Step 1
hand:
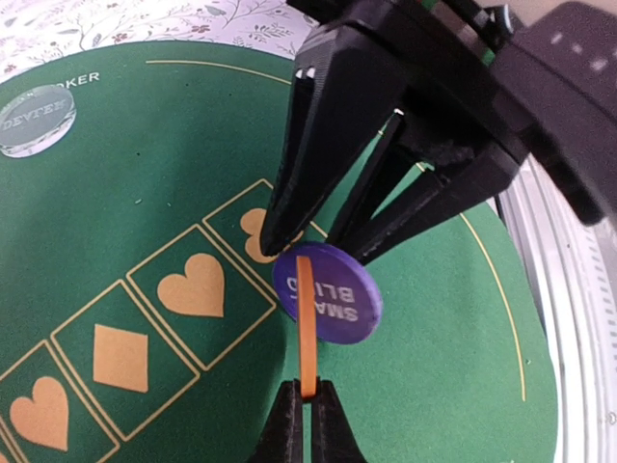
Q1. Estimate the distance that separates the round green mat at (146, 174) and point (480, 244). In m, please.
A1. I'd say 0.205 meters.

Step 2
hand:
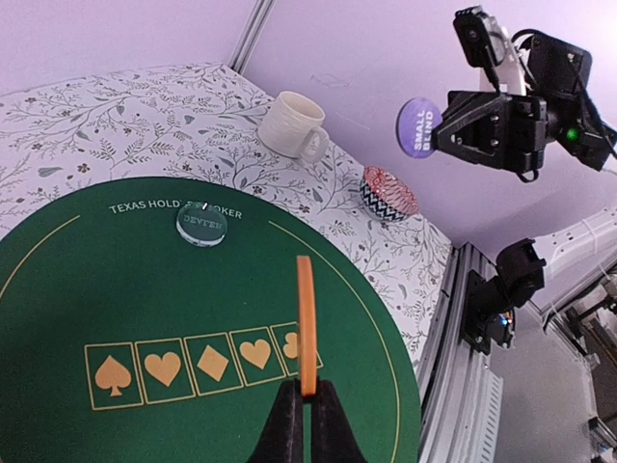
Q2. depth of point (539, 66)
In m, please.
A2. About 0.247 meters from the camera.

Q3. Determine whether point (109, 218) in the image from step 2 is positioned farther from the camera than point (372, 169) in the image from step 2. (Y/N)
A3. N.

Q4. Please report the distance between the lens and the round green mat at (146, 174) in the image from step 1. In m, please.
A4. Maybe 0.158 meters.

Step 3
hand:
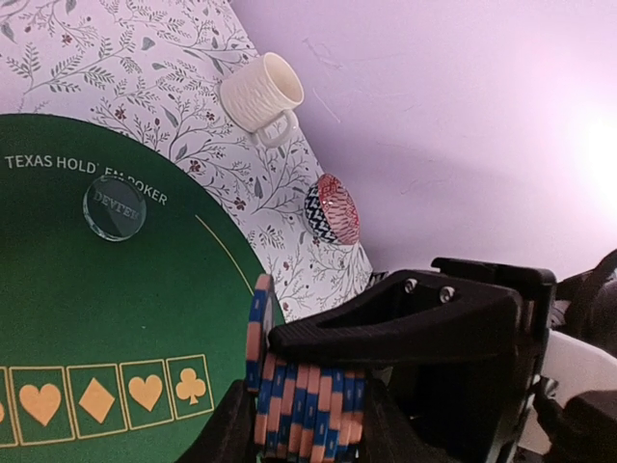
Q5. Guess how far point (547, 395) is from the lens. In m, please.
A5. I'd say 0.107 meters.

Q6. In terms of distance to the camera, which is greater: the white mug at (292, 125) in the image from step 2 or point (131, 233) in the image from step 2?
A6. The white mug at (292, 125) in the image from step 2, by depth.

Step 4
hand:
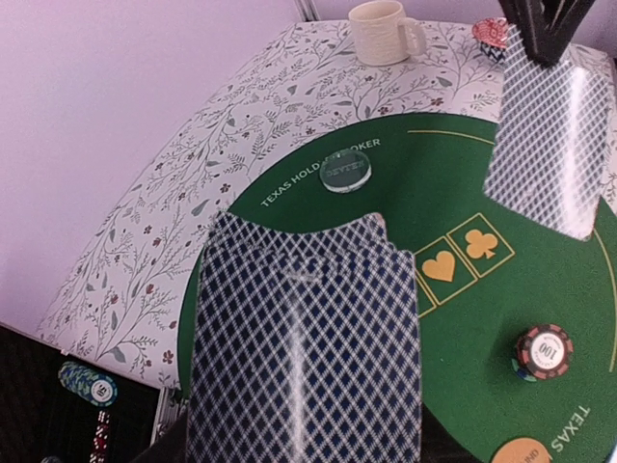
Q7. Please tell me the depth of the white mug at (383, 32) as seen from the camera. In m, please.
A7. About 0.430 meters from the camera.

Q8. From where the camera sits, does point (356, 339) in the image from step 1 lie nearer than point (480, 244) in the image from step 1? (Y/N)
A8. Y.

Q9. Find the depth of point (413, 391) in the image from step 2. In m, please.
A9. 0.345 meters.

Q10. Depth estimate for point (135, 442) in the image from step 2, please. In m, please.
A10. Its depth is about 0.189 meters.

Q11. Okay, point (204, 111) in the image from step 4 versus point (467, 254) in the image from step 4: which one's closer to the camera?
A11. Point (467, 254) in the image from step 4 is closer to the camera.

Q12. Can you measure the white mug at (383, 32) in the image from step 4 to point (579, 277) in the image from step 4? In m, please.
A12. Around 0.419 meters.

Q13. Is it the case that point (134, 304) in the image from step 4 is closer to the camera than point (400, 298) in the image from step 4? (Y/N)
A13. N.

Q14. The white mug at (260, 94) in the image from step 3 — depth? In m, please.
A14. Depth: 0.409 meters.

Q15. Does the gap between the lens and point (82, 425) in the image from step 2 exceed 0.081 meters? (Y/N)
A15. Y.

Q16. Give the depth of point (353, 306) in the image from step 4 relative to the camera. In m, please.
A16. It's about 0.080 meters away.

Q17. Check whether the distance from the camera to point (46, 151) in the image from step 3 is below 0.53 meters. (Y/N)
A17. Y.

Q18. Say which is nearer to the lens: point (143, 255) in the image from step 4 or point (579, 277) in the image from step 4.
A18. Point (579, 277) in the image from step 4 is nearer.

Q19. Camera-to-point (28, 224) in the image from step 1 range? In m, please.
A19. 0.125 meters.

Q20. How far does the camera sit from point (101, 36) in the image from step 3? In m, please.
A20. Looks like 0.286 meters.

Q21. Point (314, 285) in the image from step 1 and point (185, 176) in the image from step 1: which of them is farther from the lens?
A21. Looks like point (185, 176) in the image from step 1.

